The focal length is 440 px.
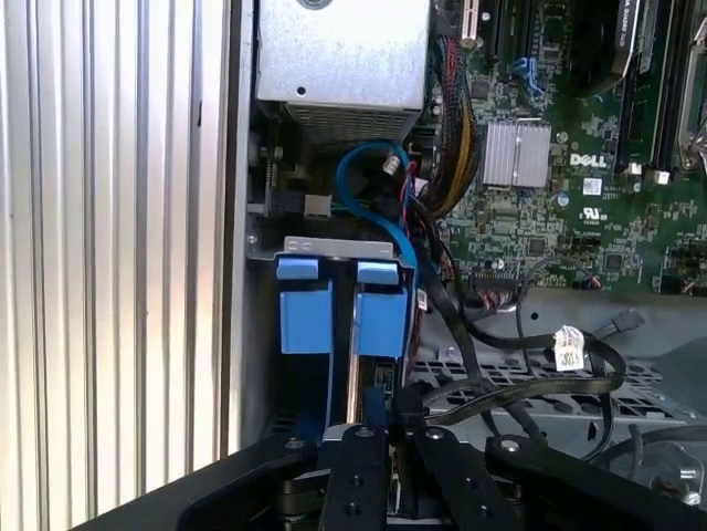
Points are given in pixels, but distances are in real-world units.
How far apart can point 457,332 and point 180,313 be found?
8.84 inches

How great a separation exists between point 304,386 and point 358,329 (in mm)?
122

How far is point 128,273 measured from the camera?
33.6 cm

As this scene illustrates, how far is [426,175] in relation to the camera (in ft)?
0.906

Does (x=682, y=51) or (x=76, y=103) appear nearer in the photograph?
(x=682, y=51)

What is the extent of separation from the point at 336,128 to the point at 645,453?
0.720 feet

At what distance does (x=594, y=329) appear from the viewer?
0.331 metres

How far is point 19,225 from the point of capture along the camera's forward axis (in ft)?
1.088

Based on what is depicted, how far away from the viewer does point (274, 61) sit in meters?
0.159

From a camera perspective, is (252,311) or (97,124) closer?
(252,311)

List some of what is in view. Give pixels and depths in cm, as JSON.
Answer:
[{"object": "disk", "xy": [351, 366], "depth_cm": 19.0}]

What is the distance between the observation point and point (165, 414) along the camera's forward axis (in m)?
0.350

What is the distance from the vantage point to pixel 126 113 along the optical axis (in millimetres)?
323

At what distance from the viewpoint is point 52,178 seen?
327 millimetres

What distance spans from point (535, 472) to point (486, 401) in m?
0.095

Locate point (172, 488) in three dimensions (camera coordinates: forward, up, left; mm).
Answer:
(89, -45, 37)

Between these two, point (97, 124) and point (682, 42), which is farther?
point (97, 124)

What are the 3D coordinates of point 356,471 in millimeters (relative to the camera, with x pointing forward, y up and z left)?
(95, -44, 0)
